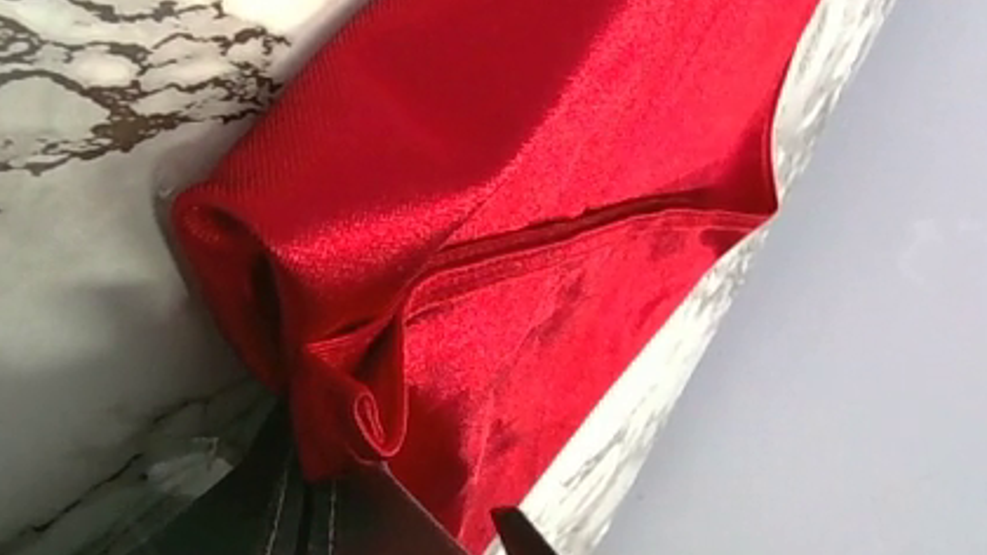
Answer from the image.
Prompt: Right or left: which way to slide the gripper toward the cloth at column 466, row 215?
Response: right

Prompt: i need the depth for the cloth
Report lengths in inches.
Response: 4.7 inches

